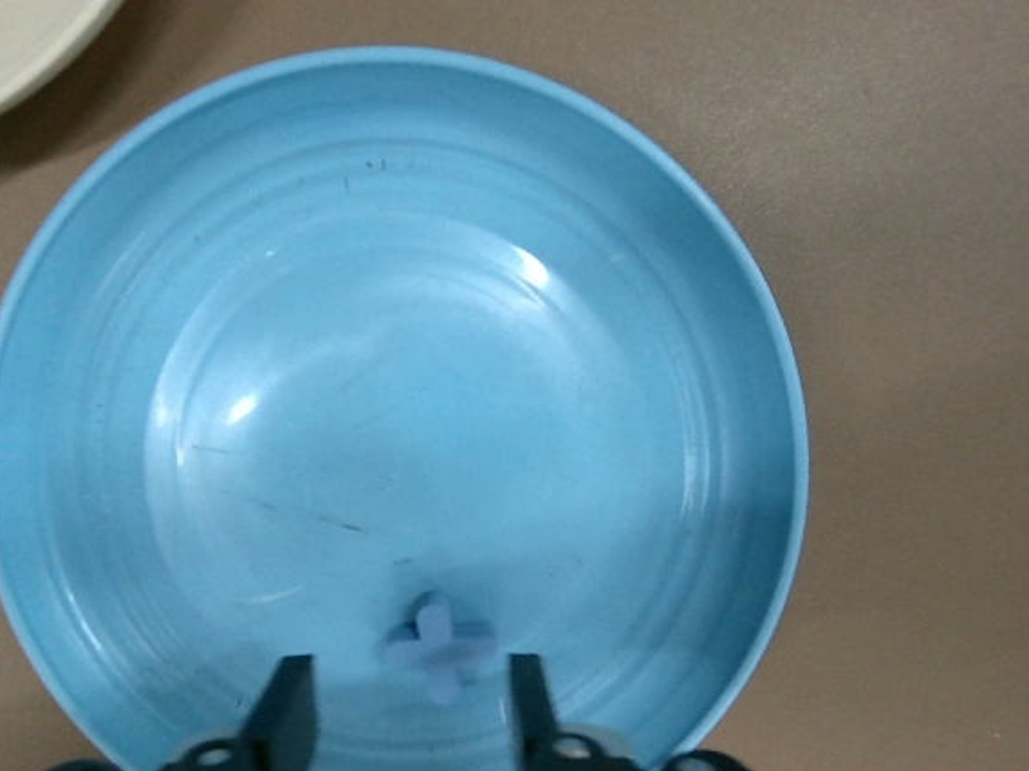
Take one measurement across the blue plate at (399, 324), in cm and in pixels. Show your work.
Real size ≈ 19.5 cm
Edges: (20, 642), (751, 261)
Apparent size = √((751 - 20)² + (642 - 261)²) = 824 px
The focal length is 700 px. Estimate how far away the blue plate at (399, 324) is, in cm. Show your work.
Distance = focal length × real size / apparent size = 700 × 19.5 / 824 = 16.6 cm
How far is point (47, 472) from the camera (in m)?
0.174
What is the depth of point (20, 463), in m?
0.170
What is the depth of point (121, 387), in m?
0.180
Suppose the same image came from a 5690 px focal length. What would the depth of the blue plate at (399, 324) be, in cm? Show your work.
Distance = focal length × real size / apparent size = 5690 × 19.5 / 824 = 134.7 cm
